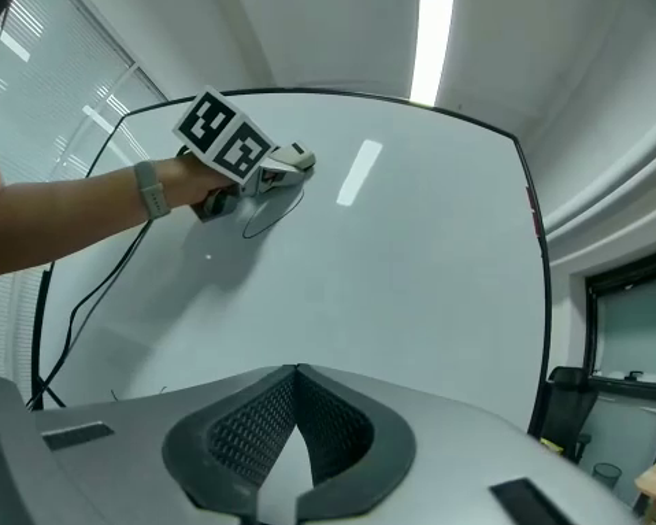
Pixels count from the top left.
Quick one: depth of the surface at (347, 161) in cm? About 34.4 centimetres
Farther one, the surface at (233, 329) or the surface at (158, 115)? The surface at (158, 115)
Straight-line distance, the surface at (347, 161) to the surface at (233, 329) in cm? About 33.4 centimetres
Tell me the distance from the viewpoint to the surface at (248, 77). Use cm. About 175.1 centimetres
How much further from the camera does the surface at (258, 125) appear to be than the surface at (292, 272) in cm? About 7.0 centimetres
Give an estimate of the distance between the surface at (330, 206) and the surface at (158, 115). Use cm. About 58.1 centimetres
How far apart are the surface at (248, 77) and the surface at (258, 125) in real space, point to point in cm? About 239.9 centimetres
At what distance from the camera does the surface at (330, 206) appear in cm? About 32.1 centimetres
